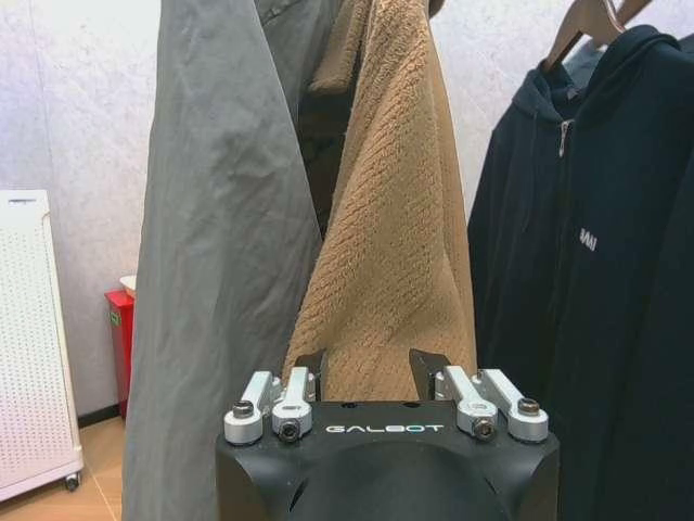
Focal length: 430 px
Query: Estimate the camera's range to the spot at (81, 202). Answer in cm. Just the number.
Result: 176.3
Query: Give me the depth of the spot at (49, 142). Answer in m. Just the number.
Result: 1.660
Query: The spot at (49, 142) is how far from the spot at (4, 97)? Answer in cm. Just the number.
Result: 19.2
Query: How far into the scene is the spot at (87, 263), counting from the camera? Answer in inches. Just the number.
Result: 71.3
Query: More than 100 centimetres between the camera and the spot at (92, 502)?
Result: yes
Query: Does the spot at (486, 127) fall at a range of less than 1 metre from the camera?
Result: no
